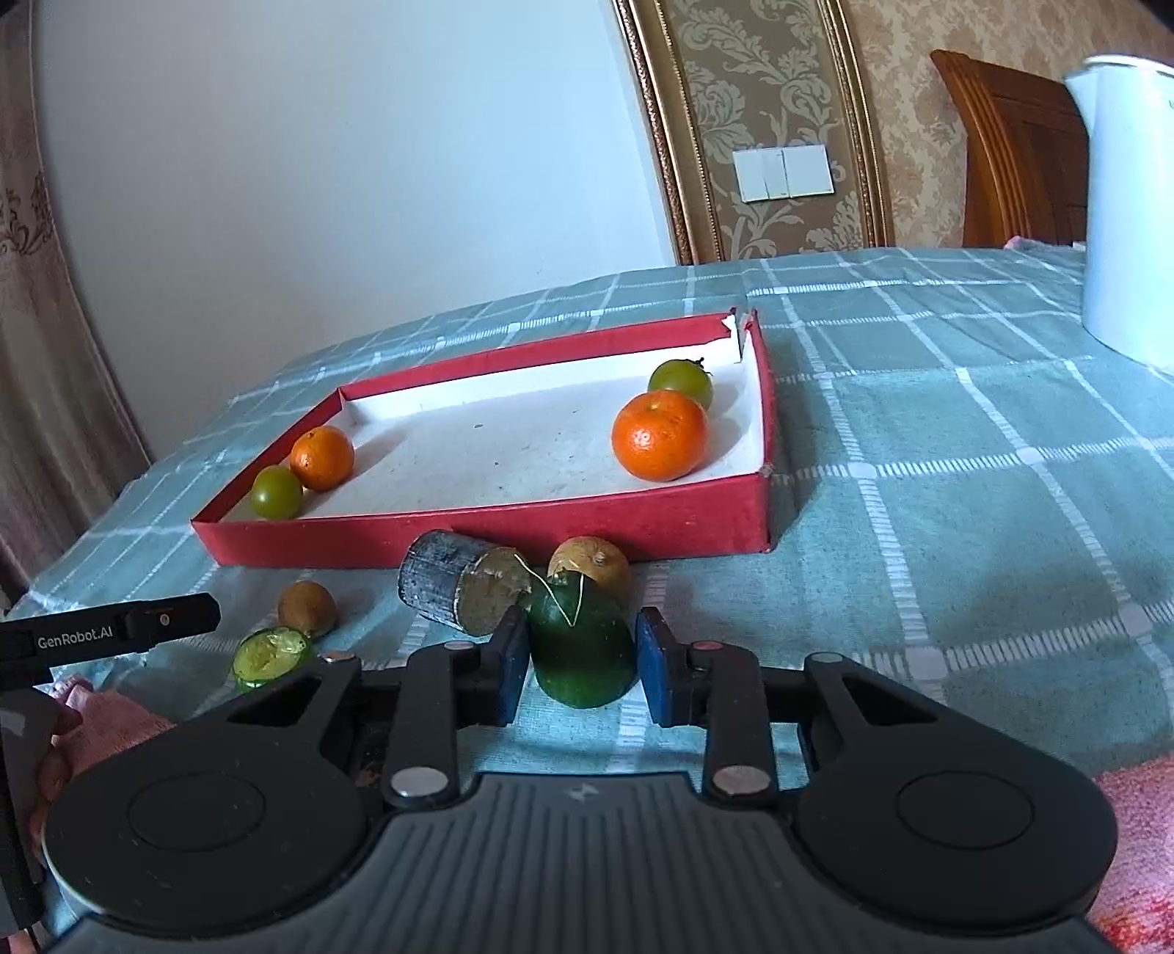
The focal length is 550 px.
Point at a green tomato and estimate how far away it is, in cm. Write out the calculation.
Location: (682, 376)
Endpoints: (656, 369), (713, 388)
Apparent span = sqrt((713 - 656)^2 + (388 - 369)^2) = 60 px
Real span: about 3.1 cm
Depth = focal length * real span / apparent span = 550 * 3.1 / 60 = 28.4 cm
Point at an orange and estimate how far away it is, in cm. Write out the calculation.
Location: (658, 432)
Endpoints: (611, 436), (706, 436)
Apparent span = 706 - 611 = 95 px
Real span: about 4.2 cm
Depth = focal length * real span / apparent span = 550 * 4.2 / 95 = 24.3 cm
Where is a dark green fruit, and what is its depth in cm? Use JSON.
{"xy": [580, 637], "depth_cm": 12.6}
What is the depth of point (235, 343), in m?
0.92
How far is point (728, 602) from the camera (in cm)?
18.0
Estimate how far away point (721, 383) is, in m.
0.32
